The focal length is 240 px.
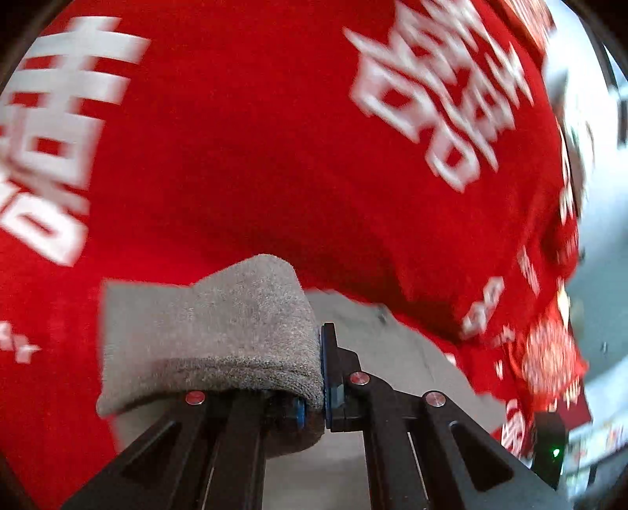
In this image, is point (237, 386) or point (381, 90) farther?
point (381, 90)

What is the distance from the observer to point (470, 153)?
232mm

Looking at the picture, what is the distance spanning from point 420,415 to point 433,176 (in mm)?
250

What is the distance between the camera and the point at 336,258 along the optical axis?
275mm

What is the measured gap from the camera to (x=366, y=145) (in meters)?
0.206

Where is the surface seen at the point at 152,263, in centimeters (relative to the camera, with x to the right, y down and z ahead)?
(-18.6, -0.3, 23.2)

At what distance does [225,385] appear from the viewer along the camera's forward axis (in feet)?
0.228

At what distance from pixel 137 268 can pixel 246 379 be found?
23.8 cm

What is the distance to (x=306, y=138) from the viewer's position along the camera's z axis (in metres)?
0.195

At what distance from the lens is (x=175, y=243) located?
0.779 ft

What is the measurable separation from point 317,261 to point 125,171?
0.240 m

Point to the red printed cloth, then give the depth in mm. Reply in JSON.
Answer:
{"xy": [243, 149], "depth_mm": 191}

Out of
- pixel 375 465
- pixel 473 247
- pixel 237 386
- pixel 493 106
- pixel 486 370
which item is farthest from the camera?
pixel 486 370

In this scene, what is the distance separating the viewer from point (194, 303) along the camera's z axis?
120 millimetres

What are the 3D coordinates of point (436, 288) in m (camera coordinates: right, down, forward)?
(0.186, 0.034, 0.337)

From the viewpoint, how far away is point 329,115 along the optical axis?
188 mm

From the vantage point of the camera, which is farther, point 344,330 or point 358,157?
point 344,330

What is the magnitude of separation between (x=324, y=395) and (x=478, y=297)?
0.430 m
